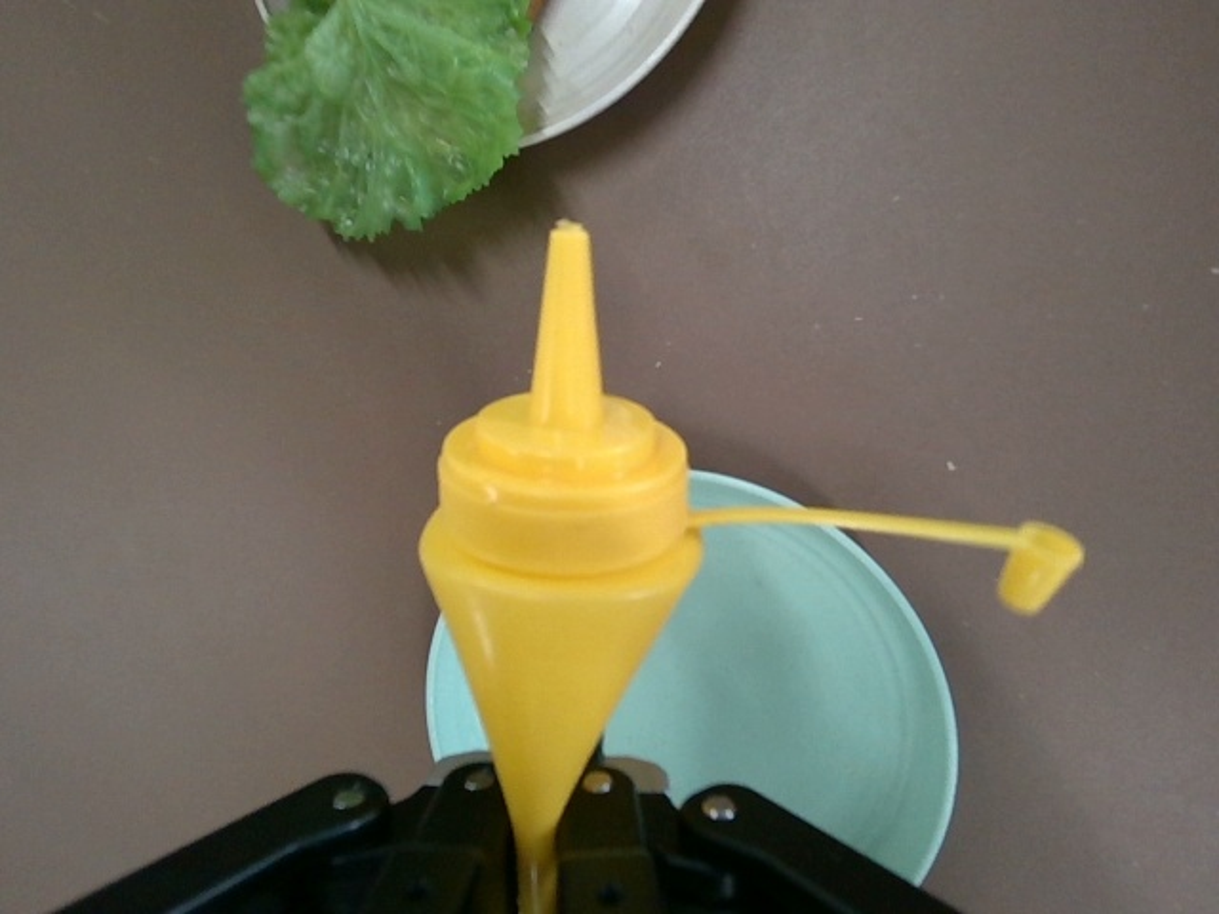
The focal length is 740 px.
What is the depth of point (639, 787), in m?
0.122
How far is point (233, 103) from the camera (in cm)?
32.0
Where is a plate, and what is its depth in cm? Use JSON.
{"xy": [793, 684], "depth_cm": 27.9}
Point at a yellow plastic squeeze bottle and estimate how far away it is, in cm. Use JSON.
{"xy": [560, 547], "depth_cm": 10.2}
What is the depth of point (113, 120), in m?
0.336
